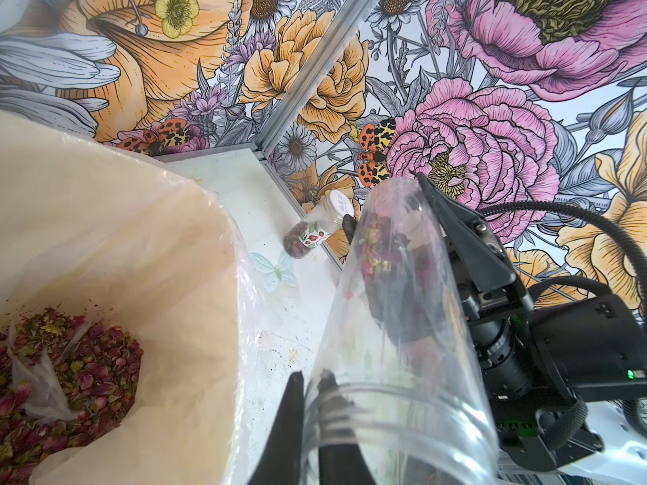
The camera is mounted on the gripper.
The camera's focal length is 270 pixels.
the spot at <338, 426> range from camera: 7.0 cm
measured distance the spot at <356, 142> to the spot at <242, 62>: 29.7 cm
point-to-point distance the spot at <544, 234>–the spot at <2, 175>: 73.0 cm
estimated depth of the spot at <2, 175>: 16.2 cm
farther from camera (the spot at <529, 116> vs the spot at <356, 142>): The spot at <356, 142>
the spot at <242, 62> distance from viewpoint: 49.1 cm
camera range gap the spot at <544, 234> over the spot at <180, 182>: 33.7 cm
